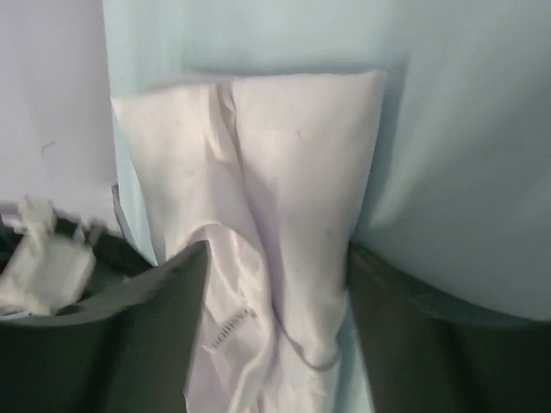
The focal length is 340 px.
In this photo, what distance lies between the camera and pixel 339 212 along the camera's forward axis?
13.6 cm

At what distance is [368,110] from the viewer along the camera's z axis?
0.117 m

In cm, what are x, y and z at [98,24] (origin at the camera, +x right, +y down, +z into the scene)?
(-30.7, -31.3, 56.5)

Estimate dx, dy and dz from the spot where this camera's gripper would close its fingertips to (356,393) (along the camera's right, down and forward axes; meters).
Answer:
(0.040, 0.076, 0.018)

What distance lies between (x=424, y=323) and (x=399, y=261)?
62 millimetres

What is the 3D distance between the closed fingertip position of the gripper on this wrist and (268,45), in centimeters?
10.9

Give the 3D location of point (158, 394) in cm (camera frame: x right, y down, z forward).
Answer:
(-3.4, 5.2, 9.3)

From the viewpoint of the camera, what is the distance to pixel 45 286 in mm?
206

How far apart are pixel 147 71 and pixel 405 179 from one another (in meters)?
0.359

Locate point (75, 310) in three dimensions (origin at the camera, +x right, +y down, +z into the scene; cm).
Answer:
(-4.6, 2.3, 7.5)

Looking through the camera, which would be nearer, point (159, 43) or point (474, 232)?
point (474, 232)

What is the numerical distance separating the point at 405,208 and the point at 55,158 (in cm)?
76.6

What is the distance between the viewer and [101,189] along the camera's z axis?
793 mm

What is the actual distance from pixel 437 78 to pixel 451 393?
8.9 centimetres

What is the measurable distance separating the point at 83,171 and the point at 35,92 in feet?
0.631

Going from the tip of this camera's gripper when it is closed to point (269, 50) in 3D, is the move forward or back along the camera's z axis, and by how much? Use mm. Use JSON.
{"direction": "forward", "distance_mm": 30}

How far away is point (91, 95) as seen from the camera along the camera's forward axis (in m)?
0.640

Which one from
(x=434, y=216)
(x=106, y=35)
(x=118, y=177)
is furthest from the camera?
(x=118, y=177)

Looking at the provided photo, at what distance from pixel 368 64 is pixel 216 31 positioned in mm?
139

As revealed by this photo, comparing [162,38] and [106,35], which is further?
[106,35]

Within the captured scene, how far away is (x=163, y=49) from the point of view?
0.324 meters

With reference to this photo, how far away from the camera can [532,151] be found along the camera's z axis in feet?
0.291

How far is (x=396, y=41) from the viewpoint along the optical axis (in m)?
0.116

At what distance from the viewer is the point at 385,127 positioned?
0.415ft

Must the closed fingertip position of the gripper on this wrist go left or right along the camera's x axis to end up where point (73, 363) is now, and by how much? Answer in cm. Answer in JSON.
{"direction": "left", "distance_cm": 3.4}

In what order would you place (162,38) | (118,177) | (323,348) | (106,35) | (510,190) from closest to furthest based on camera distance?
(510,190), (323,348), (162,38), (106,35), (118,177)

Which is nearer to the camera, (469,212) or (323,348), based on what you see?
(469,212)
